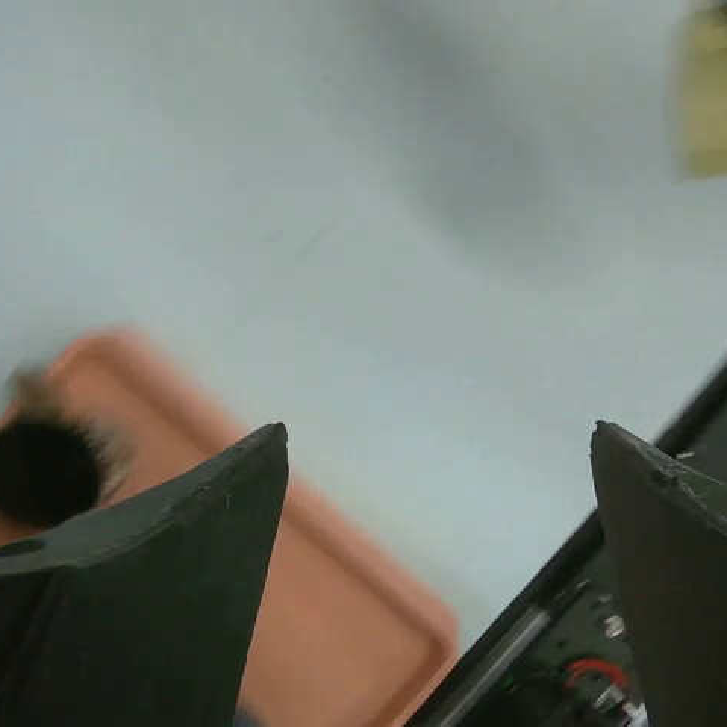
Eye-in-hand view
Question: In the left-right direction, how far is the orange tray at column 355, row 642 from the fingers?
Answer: 6.5 cm to the left

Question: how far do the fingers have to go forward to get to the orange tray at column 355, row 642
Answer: 3.8 cm

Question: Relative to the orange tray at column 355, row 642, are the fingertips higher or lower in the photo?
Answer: higher

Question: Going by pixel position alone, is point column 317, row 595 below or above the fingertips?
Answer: below

